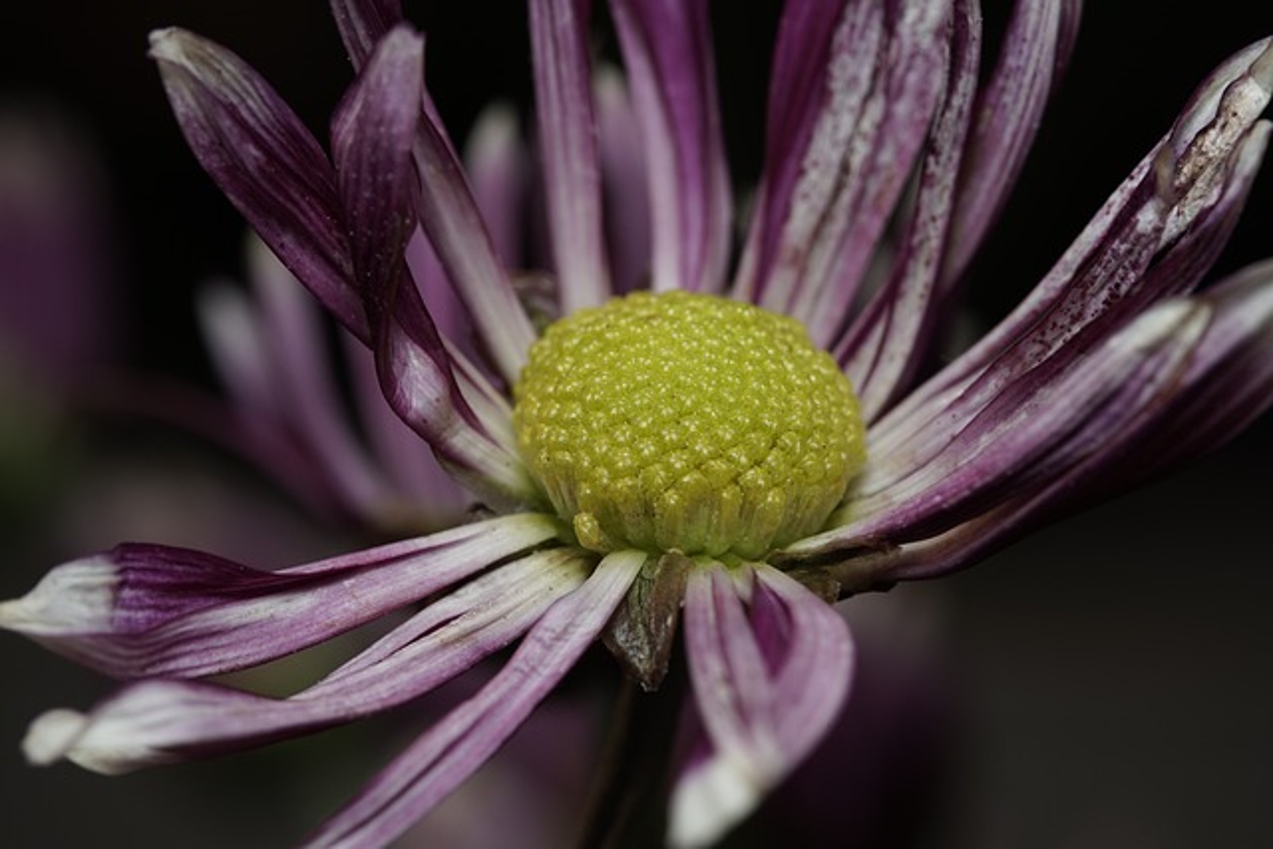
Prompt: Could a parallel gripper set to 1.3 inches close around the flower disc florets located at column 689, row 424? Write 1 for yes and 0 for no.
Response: 1

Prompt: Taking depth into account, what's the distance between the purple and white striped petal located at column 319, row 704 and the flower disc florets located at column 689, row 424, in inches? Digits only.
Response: 0.8

